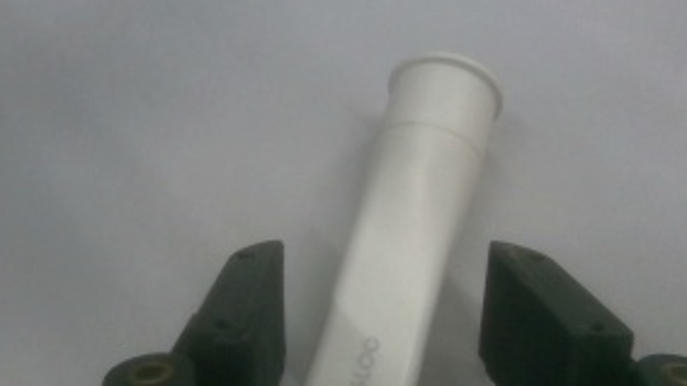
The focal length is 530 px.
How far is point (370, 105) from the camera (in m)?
0.141
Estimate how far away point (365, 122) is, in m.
0.139
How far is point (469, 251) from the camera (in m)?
0.122
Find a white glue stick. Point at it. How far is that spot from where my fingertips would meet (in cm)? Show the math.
Where the fingertips would meet: pixel (378, 276), depth ≈ 11.2 cm
White glue stick: pixel (445, 98), depth ≈ 11.0 cm
Forward = object depth - fingertip depth = 11.0 - 11.2 = -0.2 cm
Right of the fingertips ≈ 1.4 cm
Down from the fingertips ≈ -3.7 cm
Straight-line distance = sqrt(forward^2 + right^2 + down^2) = sqrt((-0.2)^2 + 1.4^2 + (-3.7)^2) = 4.0 cm
